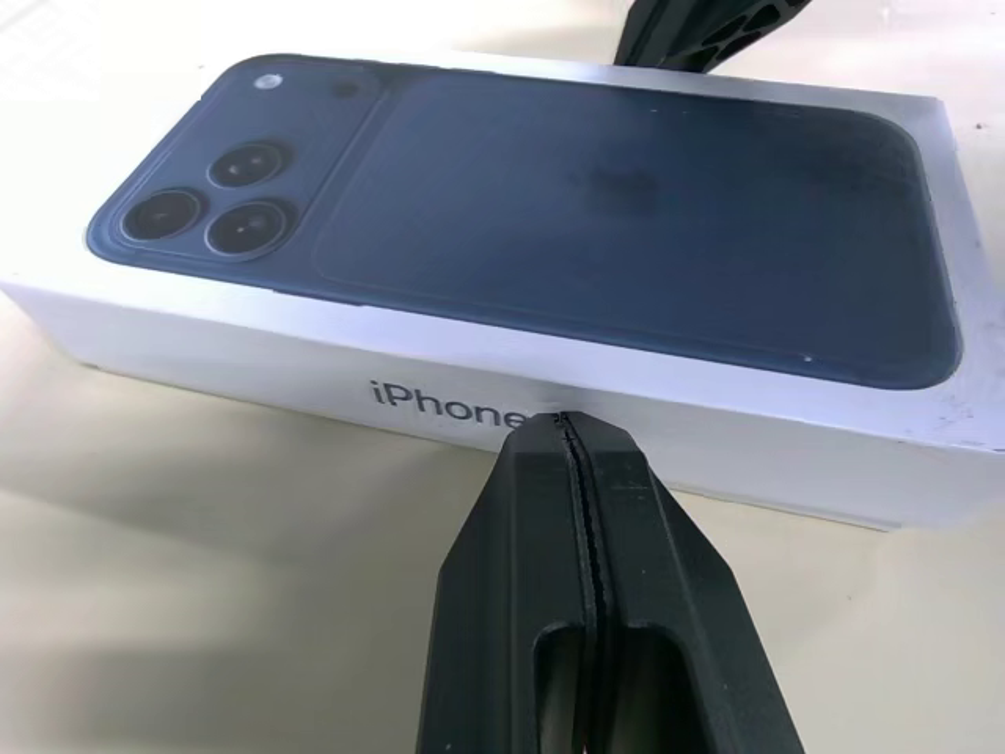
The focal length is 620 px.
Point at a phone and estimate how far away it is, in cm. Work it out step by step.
Pixel: (434, 228)
Edge pixels: (167, 137), (939, 261)
Size in pixels = sqrt((939 - 167)^2 + (261 - 137)^2) = 782 px
Physical size ≈ 14.7 cm
Distance = focal length * physical size / size in pixels = 620 * 14.7 / 782 = 11.7 cm
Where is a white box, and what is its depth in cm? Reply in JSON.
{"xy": [870, 456], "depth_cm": 8.6}
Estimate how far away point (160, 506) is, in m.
0.12
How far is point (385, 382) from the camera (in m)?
0.10
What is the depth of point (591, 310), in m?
0.10
